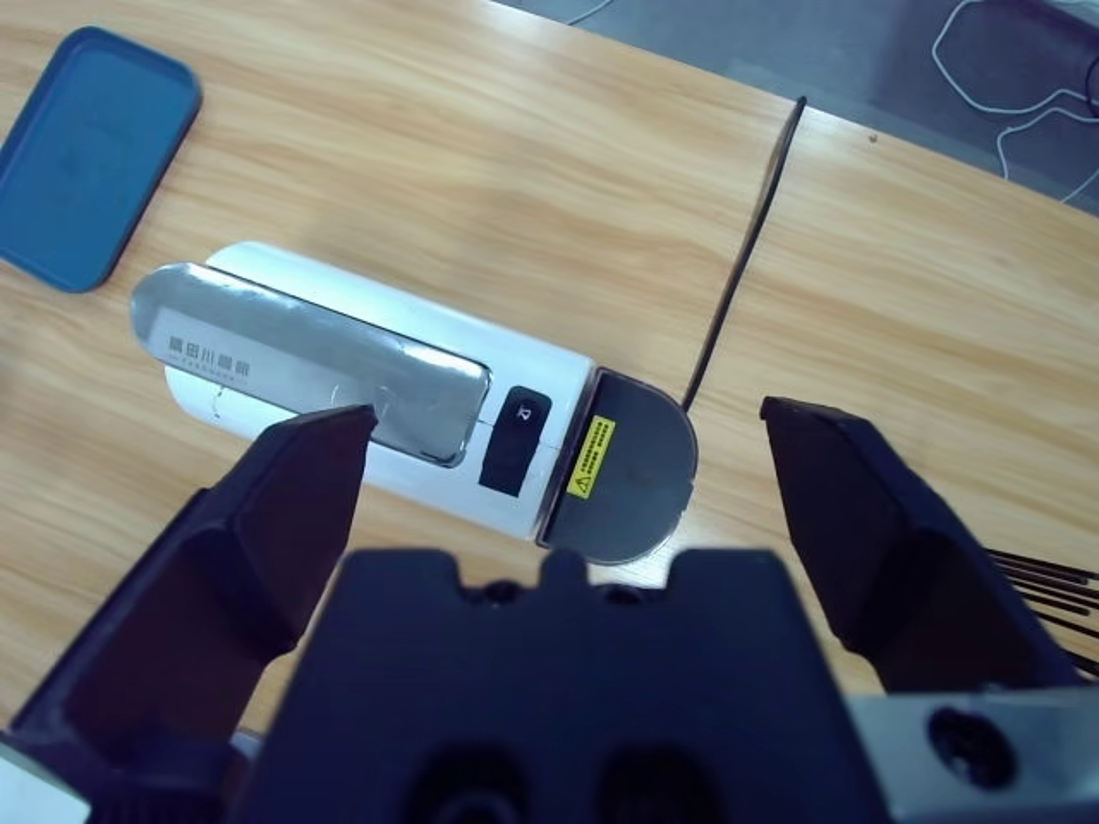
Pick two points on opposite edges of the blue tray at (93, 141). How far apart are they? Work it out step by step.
True size ~ 23.6 cm
Endpoints: (24, 268), (143, 47)
Size in pixels = sqrt((143 - 24)**2 + (268 - 47)**2) = 251 px
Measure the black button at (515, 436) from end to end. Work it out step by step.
True size ~ 4.8 cm
Endpoints: (496, 490), (532, 390)
Size in pixels = sqrt((532 - 496)**2 + (490 - 390)**2) = 106 px
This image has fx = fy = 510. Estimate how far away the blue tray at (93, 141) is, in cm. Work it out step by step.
Distance = focal length * true size / size in pixels = 510 * 23.6 / 251 = 48.0 cm
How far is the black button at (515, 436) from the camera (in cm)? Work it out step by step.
Distance = focal length * true size / size in pixels = 510 * 4.8 / 106 = 23.1 cm
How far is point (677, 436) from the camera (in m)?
0.28
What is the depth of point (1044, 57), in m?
1.19
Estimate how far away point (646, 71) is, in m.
0.46
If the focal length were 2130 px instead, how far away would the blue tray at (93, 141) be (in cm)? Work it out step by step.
Distance = focal length * true size / size in pixels = 2130 * 23.6 / 251 = 200.3 cm
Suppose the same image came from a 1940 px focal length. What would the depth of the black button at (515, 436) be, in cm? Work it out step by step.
Distance = focal length * true size / size in pixels = 1940 * 4.8 / 106 = 87.8 cm
